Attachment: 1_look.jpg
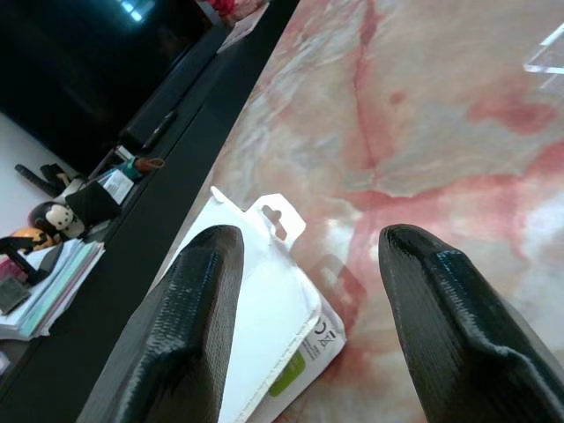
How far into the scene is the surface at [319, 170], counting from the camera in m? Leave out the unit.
0.247
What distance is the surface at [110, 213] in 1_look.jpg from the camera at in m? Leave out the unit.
0.932
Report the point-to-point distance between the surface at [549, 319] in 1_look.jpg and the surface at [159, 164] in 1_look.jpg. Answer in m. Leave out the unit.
1.018
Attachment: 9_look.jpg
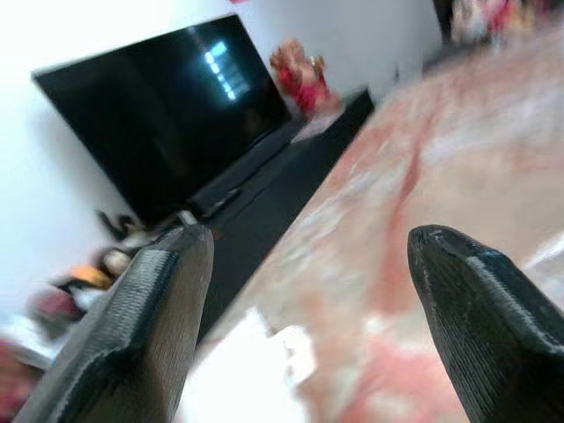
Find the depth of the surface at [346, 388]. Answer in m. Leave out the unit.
0.214
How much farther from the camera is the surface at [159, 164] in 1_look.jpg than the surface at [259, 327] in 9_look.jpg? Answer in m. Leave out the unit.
0.708
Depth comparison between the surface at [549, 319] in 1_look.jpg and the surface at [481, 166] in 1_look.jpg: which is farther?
surface at [481, 166] in 1_look.jpg
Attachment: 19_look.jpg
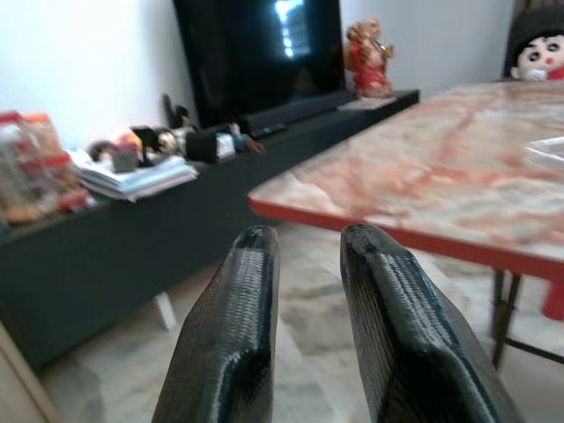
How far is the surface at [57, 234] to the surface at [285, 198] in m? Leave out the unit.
0.733
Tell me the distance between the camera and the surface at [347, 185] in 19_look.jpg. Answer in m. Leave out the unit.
0.404
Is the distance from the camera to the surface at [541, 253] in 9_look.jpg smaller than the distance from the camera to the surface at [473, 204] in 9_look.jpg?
yes
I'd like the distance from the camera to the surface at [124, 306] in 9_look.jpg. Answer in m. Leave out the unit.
0.060
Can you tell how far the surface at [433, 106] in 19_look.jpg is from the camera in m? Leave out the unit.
0.764
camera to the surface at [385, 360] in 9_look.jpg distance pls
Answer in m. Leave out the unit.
0.217
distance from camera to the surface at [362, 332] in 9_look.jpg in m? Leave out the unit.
0.245
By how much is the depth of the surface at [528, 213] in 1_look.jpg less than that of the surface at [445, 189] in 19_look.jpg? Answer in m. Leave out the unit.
0.213
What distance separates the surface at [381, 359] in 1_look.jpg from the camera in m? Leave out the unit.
0.139
